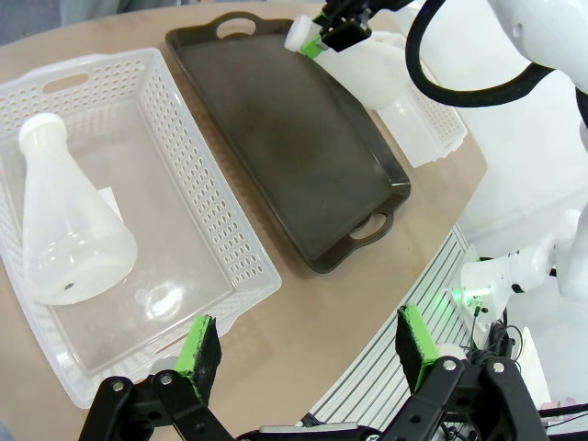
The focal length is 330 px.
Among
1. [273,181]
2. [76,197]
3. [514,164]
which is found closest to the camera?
[76,197]

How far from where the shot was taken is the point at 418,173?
25.19 inches

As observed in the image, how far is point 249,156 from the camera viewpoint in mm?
420

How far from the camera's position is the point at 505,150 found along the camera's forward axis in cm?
129.0

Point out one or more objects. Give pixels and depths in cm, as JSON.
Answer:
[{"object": "conical flask", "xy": [64, 230], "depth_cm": 20.7}, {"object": "table", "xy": [439, 197], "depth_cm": 65.9}]

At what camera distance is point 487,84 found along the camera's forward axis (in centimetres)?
119.6

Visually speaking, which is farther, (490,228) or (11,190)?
(490,228)

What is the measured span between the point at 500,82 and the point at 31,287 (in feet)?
5.247

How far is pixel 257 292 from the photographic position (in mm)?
300

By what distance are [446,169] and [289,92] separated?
0.435 meters

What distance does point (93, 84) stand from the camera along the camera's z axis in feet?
0.934

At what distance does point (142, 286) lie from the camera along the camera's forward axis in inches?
12.03

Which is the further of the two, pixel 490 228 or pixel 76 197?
pixel 490 228

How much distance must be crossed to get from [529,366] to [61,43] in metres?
1.526

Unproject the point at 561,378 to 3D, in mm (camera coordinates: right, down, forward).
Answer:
(1608, 917, 1359)

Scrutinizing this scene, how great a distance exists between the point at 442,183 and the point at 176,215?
22.64 inches

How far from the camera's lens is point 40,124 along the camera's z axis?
0.234 metres

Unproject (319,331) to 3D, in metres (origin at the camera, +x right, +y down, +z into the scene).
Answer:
(0.032, 0.133, 0.402)
